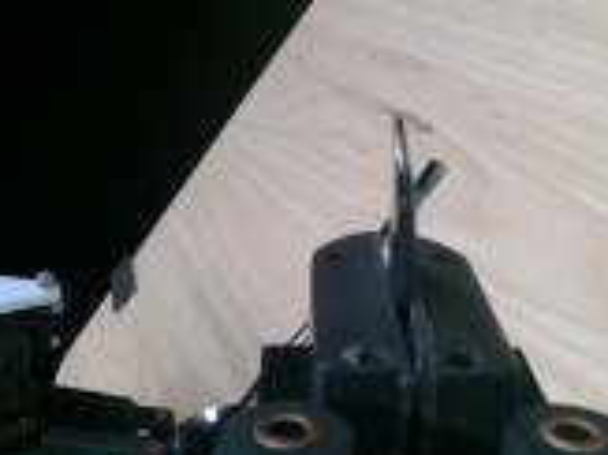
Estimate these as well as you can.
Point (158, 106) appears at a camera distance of 110 cm.
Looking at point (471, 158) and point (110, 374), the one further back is point (110, 374).
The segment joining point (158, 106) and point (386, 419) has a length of 105 cm.
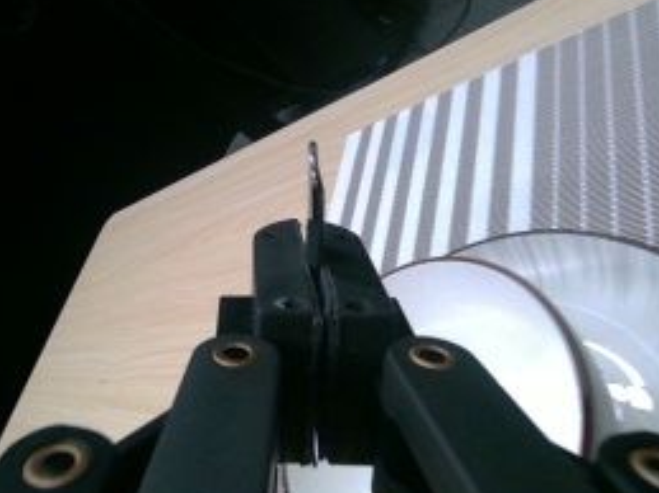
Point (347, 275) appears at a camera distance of 9 cm.
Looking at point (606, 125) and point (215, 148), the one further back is point (215, 148).
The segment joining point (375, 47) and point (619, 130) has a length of 150 cm.
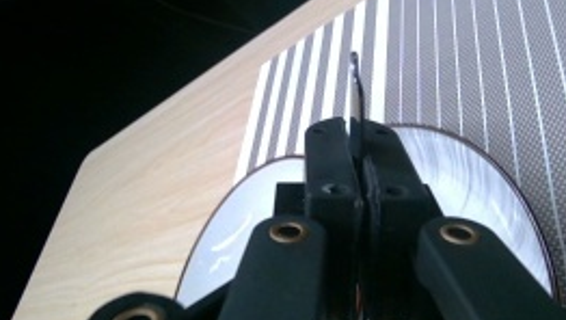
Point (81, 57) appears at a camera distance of 149 cm.
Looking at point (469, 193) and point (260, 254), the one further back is point (469, 193).
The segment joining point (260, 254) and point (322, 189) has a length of 2 cm.
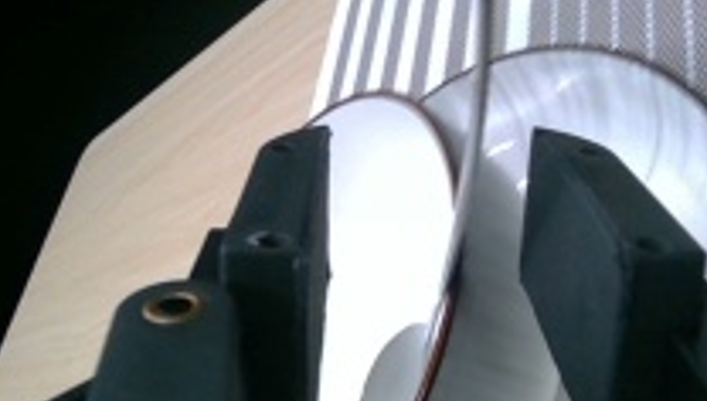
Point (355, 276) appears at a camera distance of 22 cm.
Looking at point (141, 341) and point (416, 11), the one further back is point (416, 11).
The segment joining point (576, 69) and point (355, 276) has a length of 9 cm.
